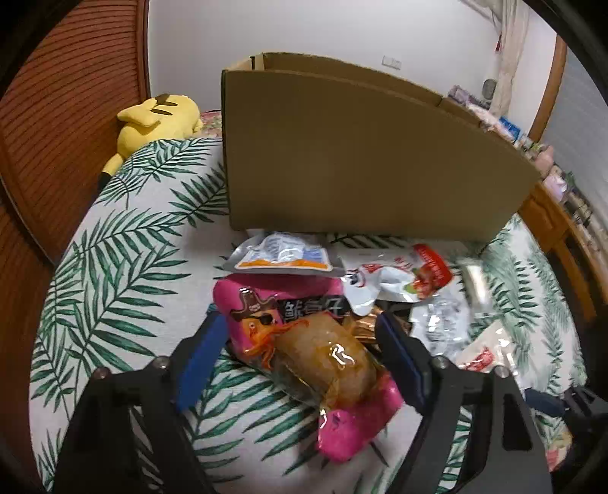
Tell me if pixel (364, 350) is beyond 4.4 centimetres from the camera.
(A) No (B) Yes
(B)
Which is nearer in depth, pixel (467, 199) or pixel (181, 334)?
(A) pixel (467, 199) (B) pixel (181, 334)
(B)
In this picture, how far from the camera is pixel (461, 170)?
(A) 27 centimetres (B) 14 centimetres
(B)
Is pixel (251, 176) at a shallower depth than pixel (344, 439)?
(A) No (B) Yes
(A)
What's the z-distance of pixel (153, 299) from the camera?
(A) 4 centimetres (B) 2 centimetres (C) 8 centimetres (D) 14 centimetres
(D)
